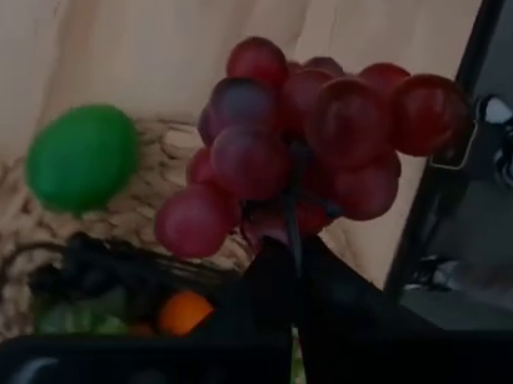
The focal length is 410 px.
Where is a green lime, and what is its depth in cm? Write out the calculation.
Location: (81, 155)
Edge pixels: (38, 199), (127, 116)
Size in pixels = √((127 - 38)² + (199 - 116)²) = 122 px
Physical size ≈ 8.2 cm
Depth = focal length × physical size / size in pixels = 410 × 8.2 / 122 = 27.6 cm
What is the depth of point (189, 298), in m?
0.291
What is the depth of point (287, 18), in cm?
34.6
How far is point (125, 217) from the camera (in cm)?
33.6
